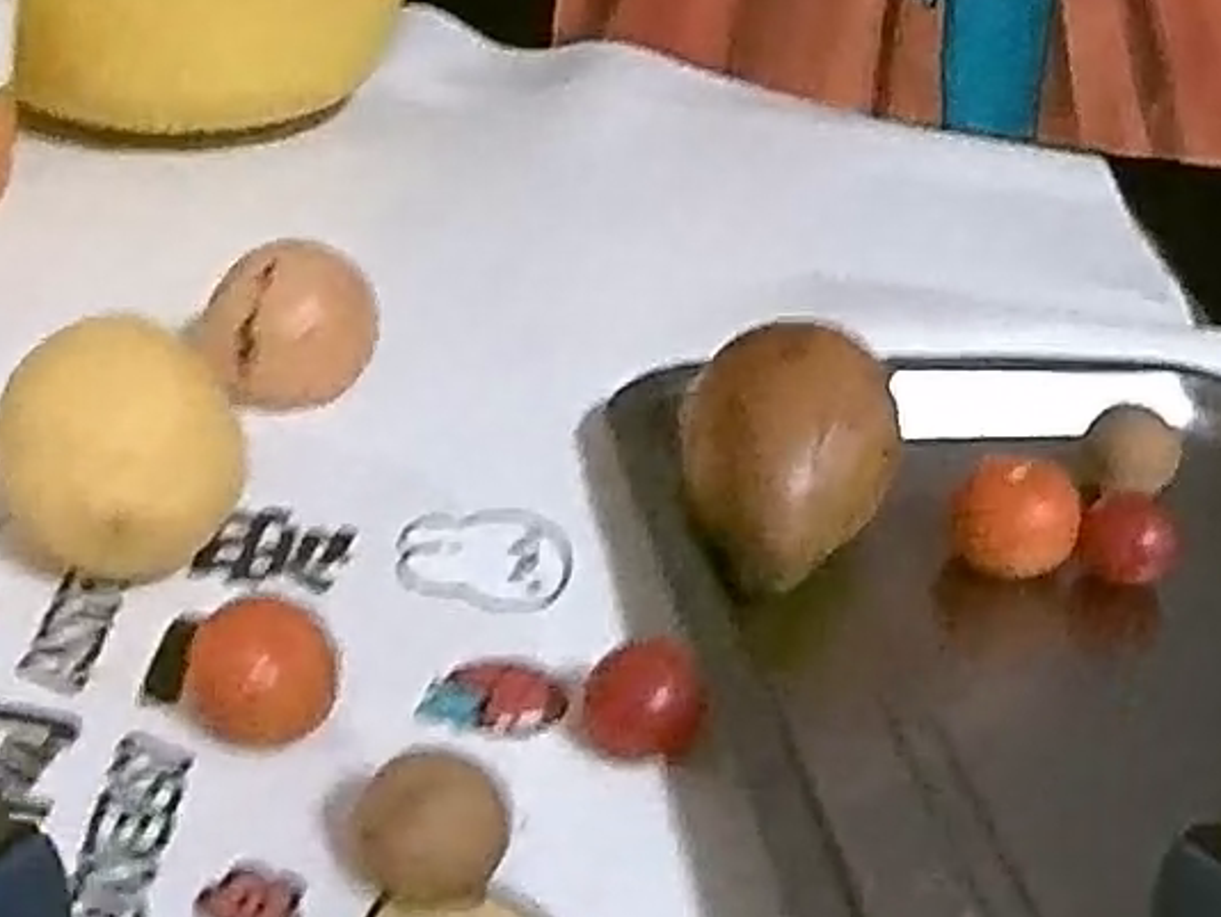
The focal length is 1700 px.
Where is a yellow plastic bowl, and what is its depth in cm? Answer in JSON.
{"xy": [168, 21], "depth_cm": 55.8}
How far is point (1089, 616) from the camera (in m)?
0.395
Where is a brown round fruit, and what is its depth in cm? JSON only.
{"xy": [424, 826], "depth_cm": 28.4}
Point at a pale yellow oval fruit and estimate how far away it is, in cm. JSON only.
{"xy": [117, 456], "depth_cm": 34.2}
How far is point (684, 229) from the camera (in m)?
0.594
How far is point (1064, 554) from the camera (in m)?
0.402
